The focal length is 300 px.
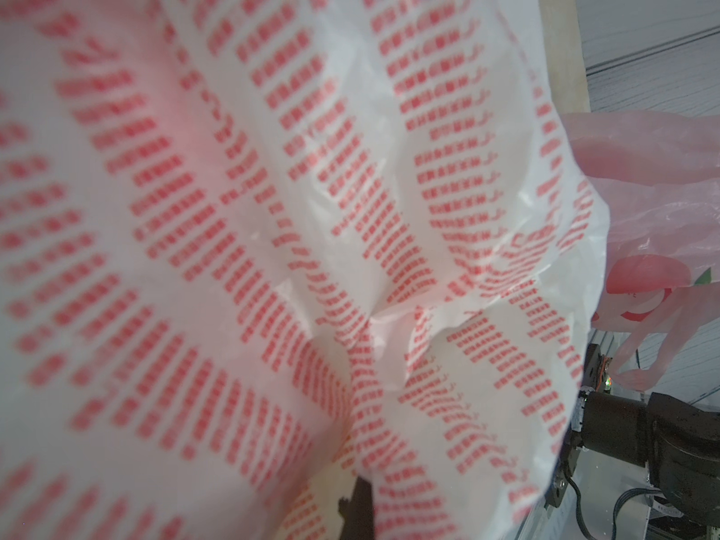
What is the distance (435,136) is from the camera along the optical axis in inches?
2.51

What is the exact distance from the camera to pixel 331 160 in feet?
0.184

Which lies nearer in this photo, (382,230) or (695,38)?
(382,230)

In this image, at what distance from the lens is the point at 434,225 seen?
76 millimetres

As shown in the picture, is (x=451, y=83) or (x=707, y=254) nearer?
(x=451, y=83)

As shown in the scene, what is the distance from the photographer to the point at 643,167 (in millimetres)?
226

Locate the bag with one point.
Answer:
(260,234)

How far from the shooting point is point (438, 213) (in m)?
0.073

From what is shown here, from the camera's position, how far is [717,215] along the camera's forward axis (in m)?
0.200

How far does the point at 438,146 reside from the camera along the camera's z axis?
6.5 cm

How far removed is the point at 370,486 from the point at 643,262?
28.4 cm

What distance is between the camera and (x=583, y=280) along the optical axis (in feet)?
0.305

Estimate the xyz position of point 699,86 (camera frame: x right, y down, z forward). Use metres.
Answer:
(0.446, -0.227, 0.387)

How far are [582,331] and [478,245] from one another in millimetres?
46

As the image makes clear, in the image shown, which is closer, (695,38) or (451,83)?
(451,83)

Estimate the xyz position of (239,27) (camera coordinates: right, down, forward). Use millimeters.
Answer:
(-17, -33, 46)

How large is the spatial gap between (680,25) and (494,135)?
55.6cm

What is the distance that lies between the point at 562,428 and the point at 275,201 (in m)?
0.090
